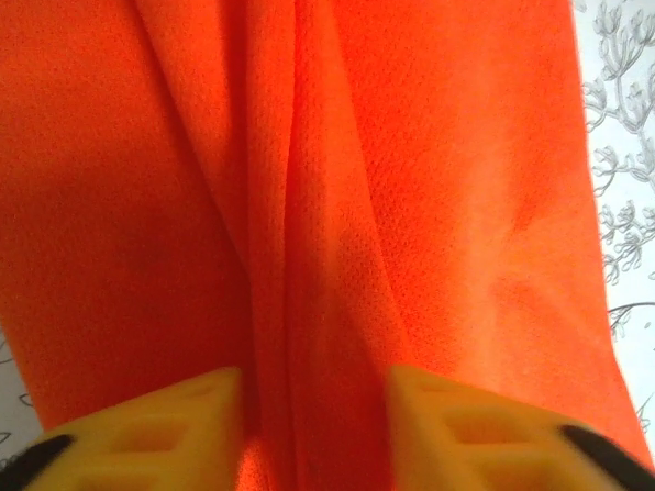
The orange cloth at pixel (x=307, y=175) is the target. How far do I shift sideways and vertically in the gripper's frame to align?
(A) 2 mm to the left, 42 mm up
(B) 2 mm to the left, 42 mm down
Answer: (A)
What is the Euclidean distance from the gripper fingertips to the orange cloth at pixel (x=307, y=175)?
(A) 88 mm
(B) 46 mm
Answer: (B)
